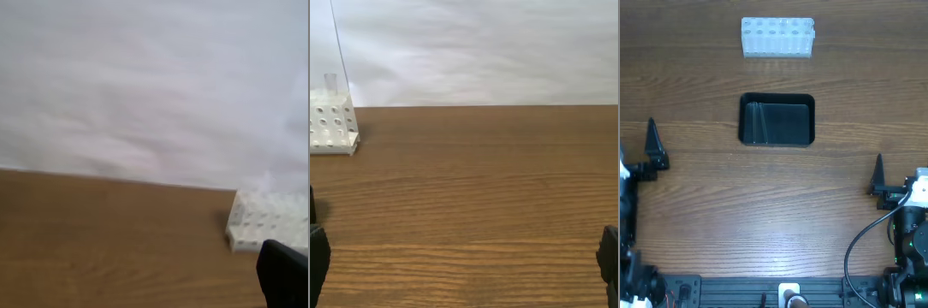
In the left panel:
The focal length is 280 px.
<question>can u tell if the rack at x=294, y=224 is left or right of gripper
Tell me briefly.</question>
<answer>Looks like right.</answer>
<question>Depth to the rack at x=294, y=224, please. Tell me briefly.</question>
<answer>The rack at x=294, y=224 sits about 44.1 cm away.</answer>
